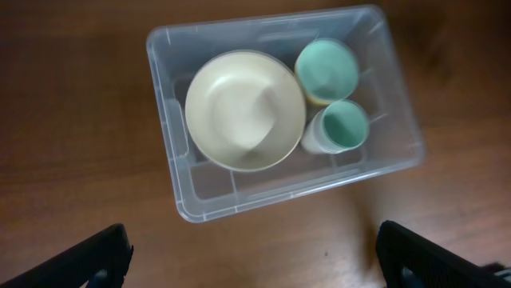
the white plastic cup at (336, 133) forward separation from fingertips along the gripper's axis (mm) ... 352
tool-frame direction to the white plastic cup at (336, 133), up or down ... down
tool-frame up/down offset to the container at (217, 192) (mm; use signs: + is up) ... -215
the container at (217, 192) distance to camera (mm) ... 474
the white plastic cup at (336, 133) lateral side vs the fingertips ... right
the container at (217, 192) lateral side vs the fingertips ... left
